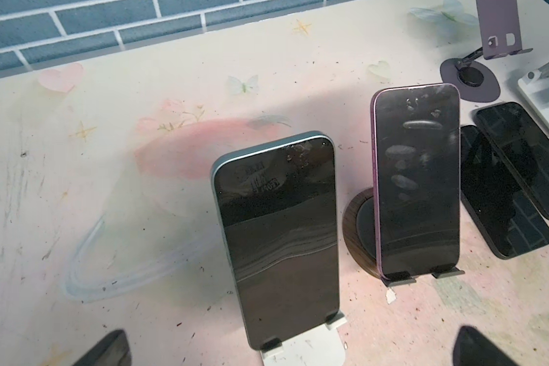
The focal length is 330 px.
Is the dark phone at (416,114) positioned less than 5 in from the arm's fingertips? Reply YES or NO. NO
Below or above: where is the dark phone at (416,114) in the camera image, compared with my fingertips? above
